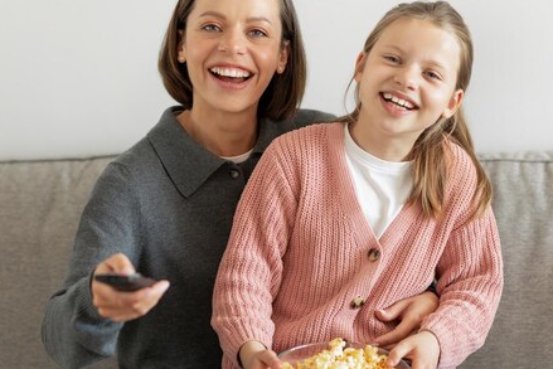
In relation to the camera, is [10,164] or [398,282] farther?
[10,164]

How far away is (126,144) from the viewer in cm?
227

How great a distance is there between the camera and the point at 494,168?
1970 millimetres

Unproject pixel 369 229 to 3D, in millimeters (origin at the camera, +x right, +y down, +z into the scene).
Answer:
(169, 83, 1612)

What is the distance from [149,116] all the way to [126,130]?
2.8 inches

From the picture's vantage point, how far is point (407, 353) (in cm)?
151

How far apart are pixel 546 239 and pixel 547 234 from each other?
11 millimetres

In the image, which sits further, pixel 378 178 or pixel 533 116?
pixel 533 116

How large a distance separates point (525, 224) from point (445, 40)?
1.69 ft

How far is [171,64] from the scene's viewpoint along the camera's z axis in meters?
1.86

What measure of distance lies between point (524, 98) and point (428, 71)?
0.65 m

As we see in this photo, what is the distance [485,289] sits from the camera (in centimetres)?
164

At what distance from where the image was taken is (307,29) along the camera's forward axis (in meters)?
2.17

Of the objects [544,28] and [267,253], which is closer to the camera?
[267,253]

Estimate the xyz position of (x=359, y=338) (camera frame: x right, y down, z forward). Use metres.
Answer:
(0.15, 0.28, 1.61)

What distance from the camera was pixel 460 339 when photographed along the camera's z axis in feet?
5.17

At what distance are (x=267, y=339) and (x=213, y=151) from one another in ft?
1.55

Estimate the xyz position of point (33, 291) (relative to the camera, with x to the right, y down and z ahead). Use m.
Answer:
(-0.55, 0.24, 1.99)

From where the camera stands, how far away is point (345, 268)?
1.62 m

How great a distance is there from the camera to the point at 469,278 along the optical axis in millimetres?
1660

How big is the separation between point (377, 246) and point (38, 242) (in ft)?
2.72
